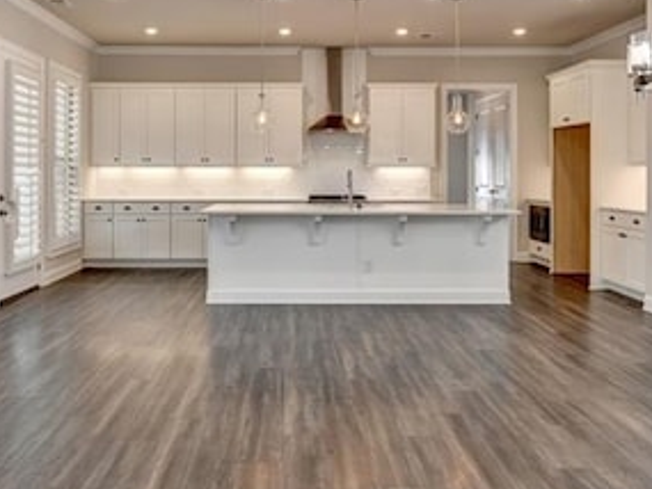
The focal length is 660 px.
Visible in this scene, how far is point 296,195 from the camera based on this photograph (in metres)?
9.46

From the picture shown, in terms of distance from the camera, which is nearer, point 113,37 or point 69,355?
point 69,355

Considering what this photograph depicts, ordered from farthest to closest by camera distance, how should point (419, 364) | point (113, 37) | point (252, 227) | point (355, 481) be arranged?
1. point (113, 37)
2. point (252, 227)
3. point (419, 364)
4. point (355, 481)

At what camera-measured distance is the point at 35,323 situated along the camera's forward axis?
5886 millimetres

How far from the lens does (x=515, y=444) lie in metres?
3.36

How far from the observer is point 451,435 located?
11.4 feet

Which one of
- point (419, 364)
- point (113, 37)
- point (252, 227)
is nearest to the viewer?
point (419, 364)

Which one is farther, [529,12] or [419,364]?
[529,12]

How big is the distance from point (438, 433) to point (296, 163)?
20.1 feet

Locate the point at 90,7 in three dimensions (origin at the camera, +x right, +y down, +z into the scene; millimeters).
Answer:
(-2535, -2561, 6889)

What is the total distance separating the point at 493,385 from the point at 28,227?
16.9 ft

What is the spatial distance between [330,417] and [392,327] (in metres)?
2.08

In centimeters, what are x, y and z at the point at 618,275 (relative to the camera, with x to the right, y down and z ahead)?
(312, 30, 712)

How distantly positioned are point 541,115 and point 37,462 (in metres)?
7.95

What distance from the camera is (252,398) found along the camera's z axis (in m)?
4.00

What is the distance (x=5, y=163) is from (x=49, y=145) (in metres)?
1.18

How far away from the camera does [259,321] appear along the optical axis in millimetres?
5967

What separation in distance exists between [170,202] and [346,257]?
3.37 meters

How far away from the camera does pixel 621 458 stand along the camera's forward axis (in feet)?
10.5

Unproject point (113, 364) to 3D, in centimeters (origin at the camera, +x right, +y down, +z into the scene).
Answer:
(-145, 79, 470)

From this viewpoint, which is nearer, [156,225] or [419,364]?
[419,364]

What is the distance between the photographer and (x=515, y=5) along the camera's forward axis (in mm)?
6698

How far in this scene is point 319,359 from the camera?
480cm
